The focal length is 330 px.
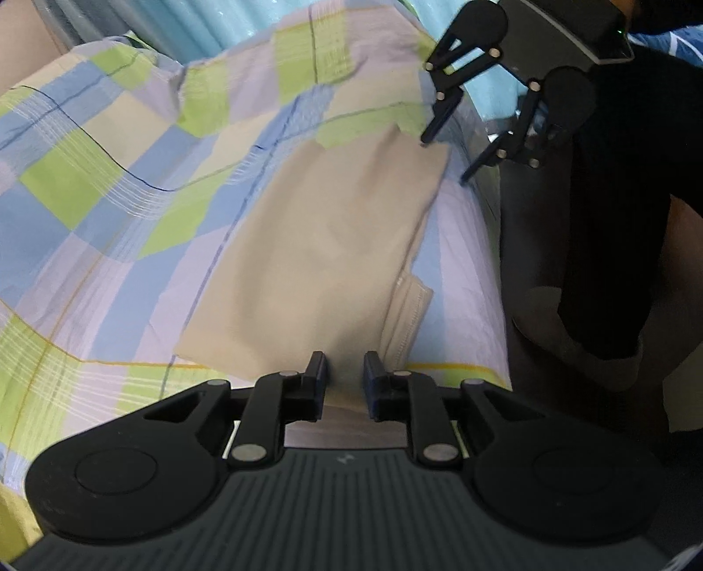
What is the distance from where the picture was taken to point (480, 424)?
7.2 cm

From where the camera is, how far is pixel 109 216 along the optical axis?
0.451 meters

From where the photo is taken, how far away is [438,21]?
0.586m

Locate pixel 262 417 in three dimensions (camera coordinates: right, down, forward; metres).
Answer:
(-0.022, 0.033, 0.074)

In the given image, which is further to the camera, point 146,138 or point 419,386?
point 146,138

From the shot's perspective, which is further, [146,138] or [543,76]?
[146,138]

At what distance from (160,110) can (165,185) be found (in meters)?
0.206

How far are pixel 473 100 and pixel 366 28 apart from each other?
1.524ft

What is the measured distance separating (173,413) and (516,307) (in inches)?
25.32

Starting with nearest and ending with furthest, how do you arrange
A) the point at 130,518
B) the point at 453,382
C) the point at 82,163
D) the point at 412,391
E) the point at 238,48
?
the point at 130,518 → the point at 412,391 → the point at 453,382 → the point at 82,163 → the point at 238,48

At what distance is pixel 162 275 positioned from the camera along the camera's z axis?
34.9cm

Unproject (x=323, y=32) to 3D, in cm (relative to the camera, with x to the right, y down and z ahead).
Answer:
(-5.0, -46.9, 47.7)

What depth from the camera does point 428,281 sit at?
7.84 inches

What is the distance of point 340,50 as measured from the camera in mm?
489

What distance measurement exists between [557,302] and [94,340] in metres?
0.728

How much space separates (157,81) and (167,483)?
81.8 cm

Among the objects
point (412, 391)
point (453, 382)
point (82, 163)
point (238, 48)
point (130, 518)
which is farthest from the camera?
point (238, 48)

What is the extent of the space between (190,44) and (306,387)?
97.8 centimetres

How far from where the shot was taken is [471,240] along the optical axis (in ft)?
0.720

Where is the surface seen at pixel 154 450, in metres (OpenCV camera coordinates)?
(-0.042, 0.036, 0.054)

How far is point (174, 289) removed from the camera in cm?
31.6

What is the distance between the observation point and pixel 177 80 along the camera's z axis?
57.3 cm

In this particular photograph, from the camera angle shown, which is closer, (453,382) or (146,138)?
(453,382)
